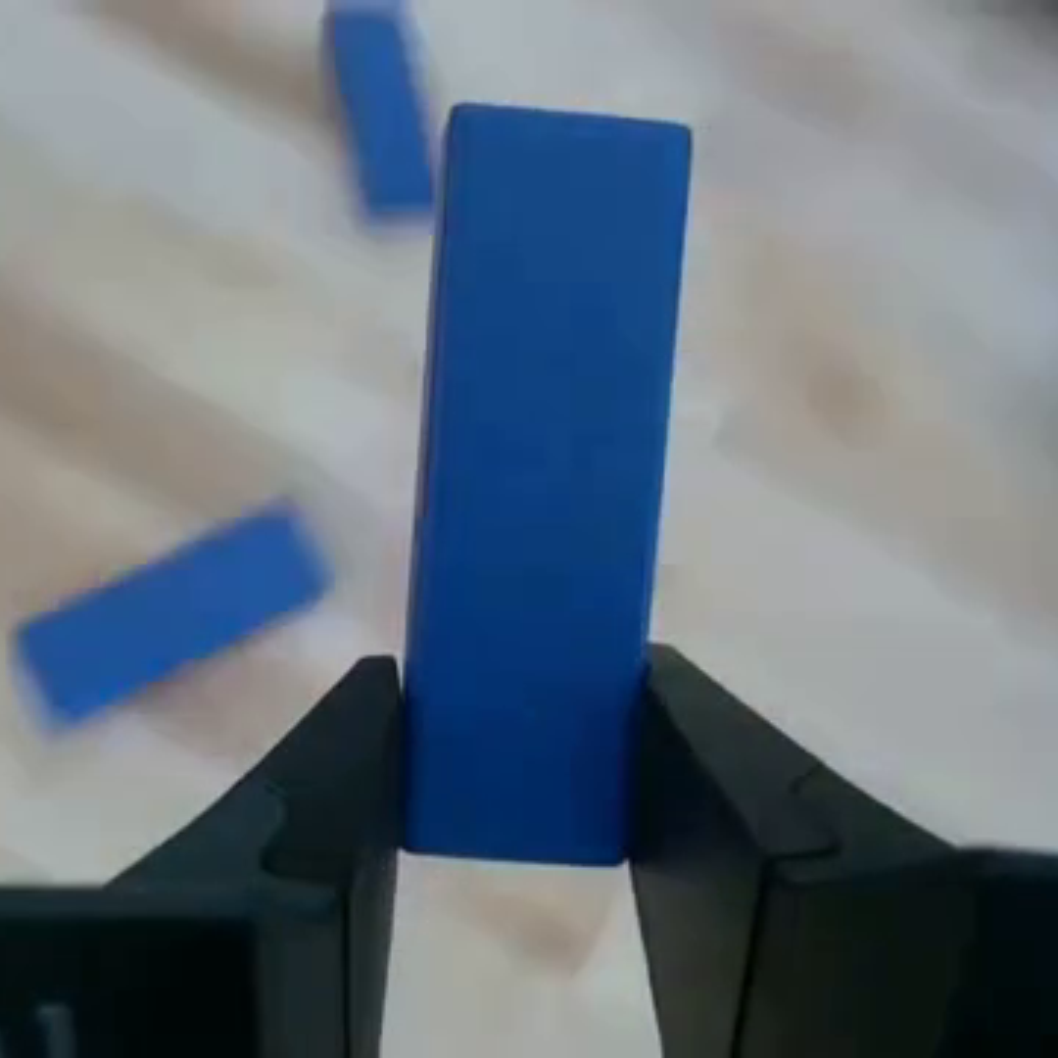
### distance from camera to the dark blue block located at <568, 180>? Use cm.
Approximately 8.8 cm.

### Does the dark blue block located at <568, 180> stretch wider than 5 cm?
Nope.

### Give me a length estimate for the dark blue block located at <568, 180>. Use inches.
Approximately 2.7 in.

